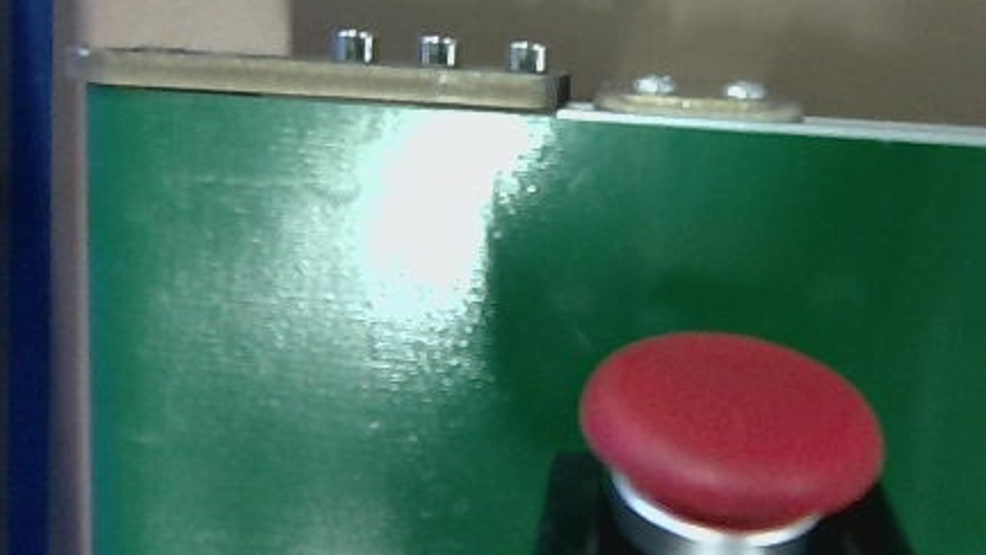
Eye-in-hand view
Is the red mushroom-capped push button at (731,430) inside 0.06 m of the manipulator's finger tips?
Yes.
